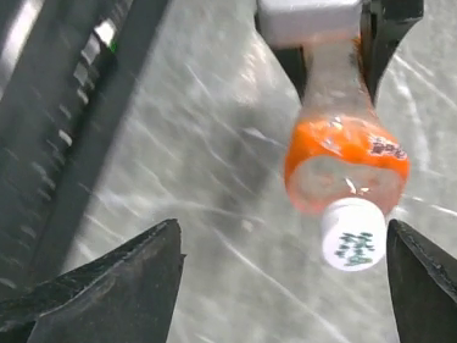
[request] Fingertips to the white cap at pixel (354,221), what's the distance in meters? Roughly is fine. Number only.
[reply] 0.05
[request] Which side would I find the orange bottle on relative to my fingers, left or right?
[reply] right
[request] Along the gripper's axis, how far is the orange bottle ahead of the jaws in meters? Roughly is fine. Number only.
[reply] 0.07
